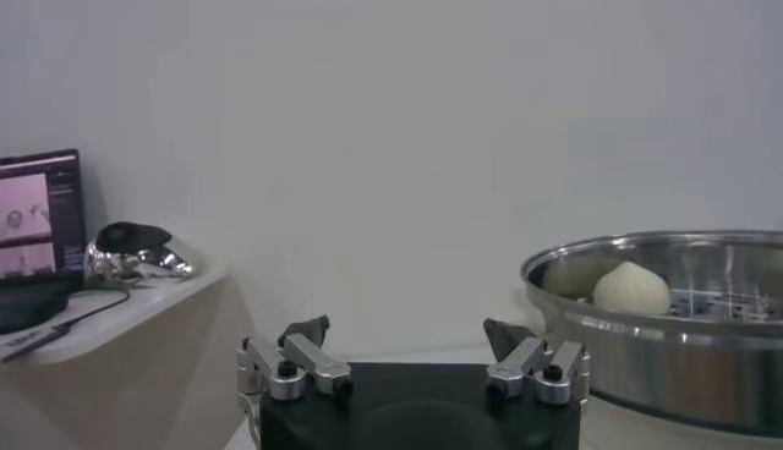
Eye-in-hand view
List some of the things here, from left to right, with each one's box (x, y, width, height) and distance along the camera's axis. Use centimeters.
1. black laptop: [0, 149, 86, 185], 73.7 cm
2. silver and black object: [84, 223, 112, 64], 67.2 cm
3. metal steamer pot: [521, 231, 262, 207], 25.3 cm

